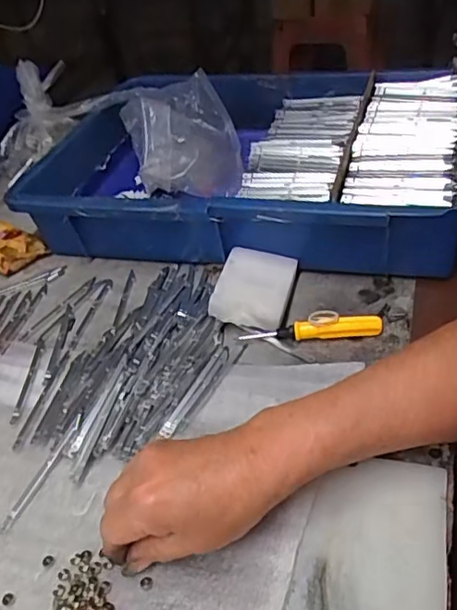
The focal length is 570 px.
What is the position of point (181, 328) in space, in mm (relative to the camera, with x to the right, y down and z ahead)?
(-38, 19, 473)

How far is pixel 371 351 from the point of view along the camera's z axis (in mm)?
437

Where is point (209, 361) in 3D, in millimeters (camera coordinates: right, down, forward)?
(-14, 44, 447)

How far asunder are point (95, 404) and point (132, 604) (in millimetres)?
146

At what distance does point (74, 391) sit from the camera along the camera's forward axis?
0.447 meters

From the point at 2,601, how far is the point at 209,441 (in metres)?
0.155

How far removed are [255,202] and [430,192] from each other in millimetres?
142

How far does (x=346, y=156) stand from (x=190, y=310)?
19.5 cm

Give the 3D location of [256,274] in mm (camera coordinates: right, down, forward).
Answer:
(24, -26, 487)

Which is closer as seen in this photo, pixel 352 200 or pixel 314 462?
pixel 314 462

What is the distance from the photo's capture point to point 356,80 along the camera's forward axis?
2.024ft

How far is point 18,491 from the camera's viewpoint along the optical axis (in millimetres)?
390

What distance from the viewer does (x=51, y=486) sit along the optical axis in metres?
0.390

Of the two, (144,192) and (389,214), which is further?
(144,192)

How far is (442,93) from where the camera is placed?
57.5cm

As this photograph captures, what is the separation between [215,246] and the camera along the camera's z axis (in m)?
0.518

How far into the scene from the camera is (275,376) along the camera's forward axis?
1.422 feet

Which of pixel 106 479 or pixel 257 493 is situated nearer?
pixel 257 493

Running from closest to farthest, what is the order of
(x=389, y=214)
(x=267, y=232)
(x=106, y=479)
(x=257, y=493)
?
(x=257, y=493) → (x=106, y=479) → (x=389, y=214) → (x=267, y=232)

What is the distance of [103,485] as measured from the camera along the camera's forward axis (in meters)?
0.383

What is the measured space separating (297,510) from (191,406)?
0.118 meters

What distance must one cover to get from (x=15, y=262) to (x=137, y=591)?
0.359m

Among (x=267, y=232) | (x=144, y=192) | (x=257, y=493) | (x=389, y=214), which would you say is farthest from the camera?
(x=144, y=192)
